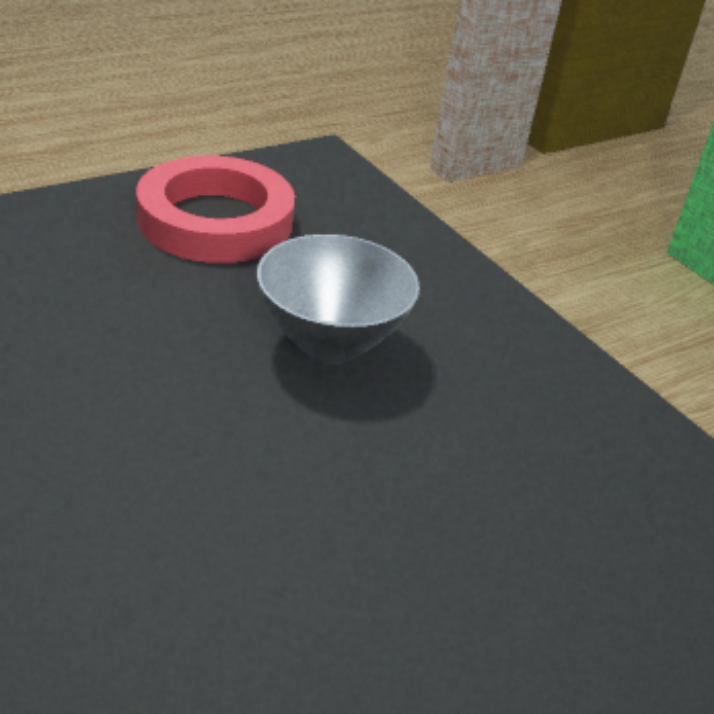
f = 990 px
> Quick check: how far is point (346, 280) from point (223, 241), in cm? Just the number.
9.9
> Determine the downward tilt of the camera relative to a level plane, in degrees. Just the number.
38
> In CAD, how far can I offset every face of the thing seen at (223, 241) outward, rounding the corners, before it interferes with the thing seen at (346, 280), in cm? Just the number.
6.6
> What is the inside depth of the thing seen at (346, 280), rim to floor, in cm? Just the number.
4.8
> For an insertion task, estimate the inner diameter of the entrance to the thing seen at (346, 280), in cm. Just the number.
9.5
